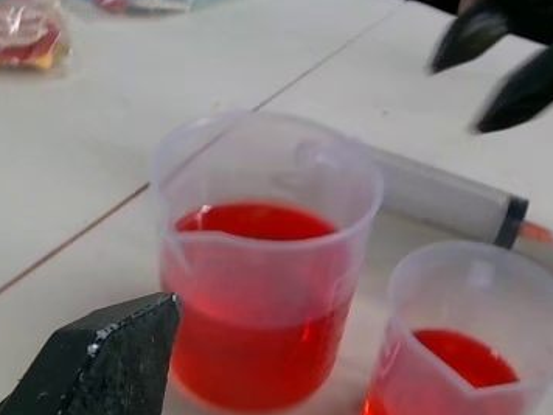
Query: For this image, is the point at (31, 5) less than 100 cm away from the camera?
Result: Yes.
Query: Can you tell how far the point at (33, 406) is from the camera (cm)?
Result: 6.5
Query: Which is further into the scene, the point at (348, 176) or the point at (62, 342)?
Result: point at (348, 176)
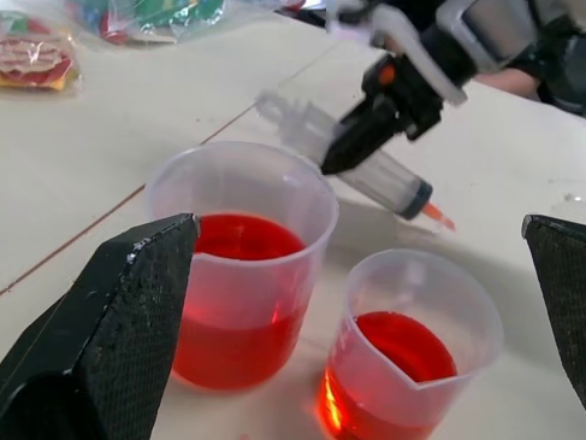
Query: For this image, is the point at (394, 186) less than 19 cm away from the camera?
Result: No.
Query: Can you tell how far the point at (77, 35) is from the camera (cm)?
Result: 54.3
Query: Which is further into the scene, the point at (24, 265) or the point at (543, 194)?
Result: point at (543, 194)
